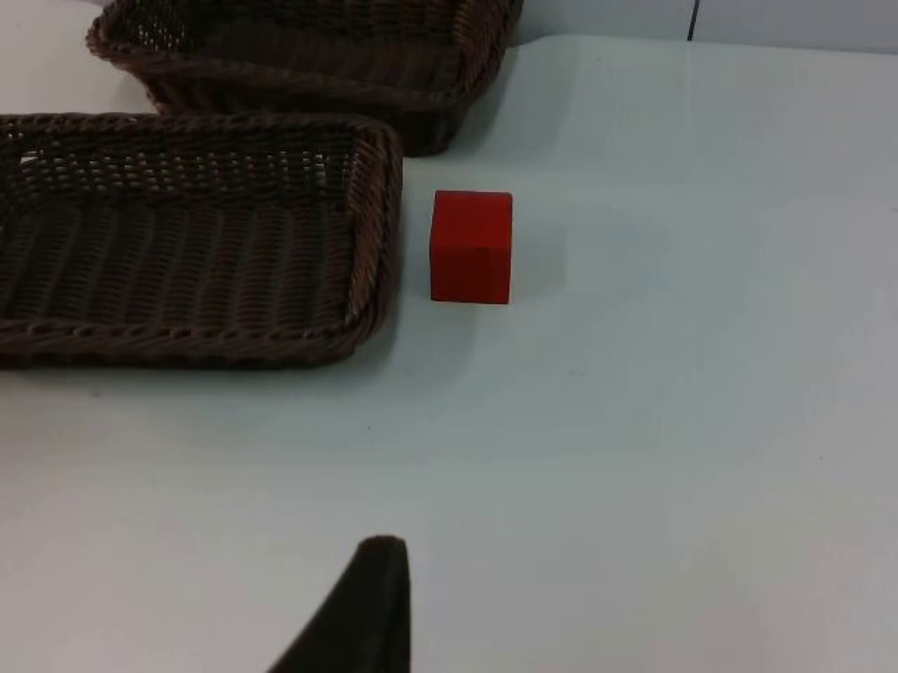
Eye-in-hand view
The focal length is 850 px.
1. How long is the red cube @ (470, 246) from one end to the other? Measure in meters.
0.066
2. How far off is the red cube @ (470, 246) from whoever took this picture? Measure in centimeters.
48.8
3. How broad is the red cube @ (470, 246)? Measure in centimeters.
4.7
